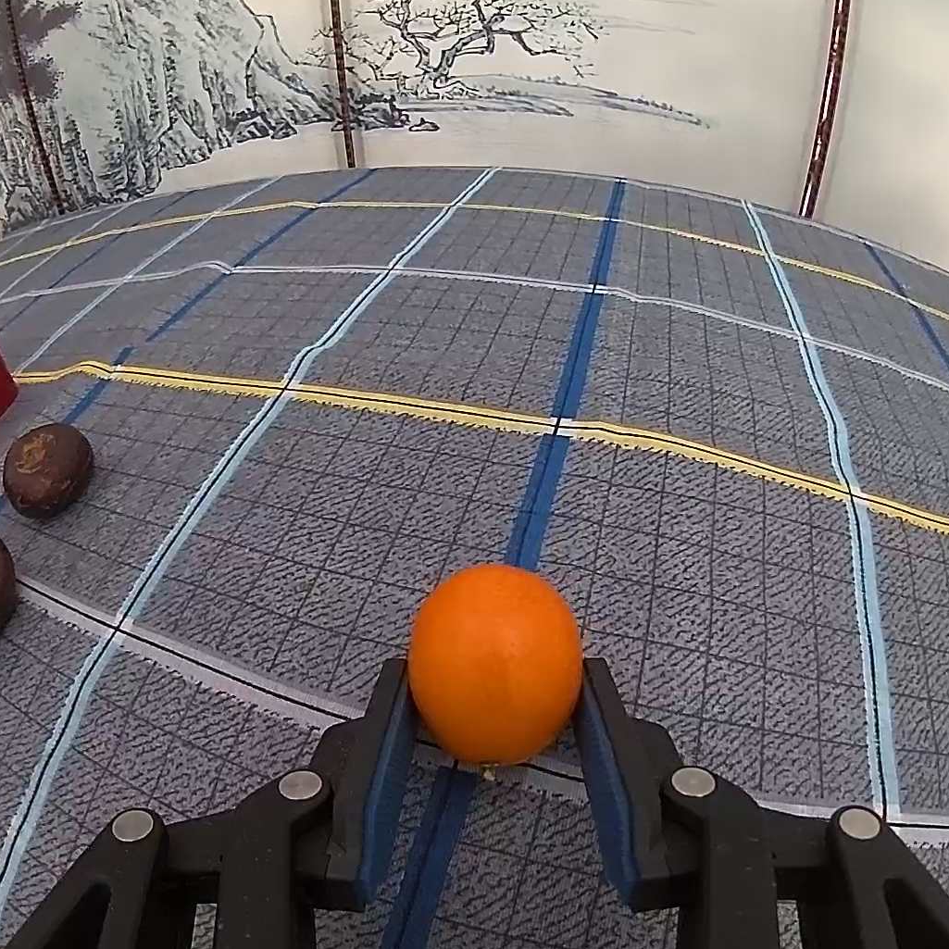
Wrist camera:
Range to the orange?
3.9 inches.

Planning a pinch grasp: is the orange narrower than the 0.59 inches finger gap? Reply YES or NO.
NO.

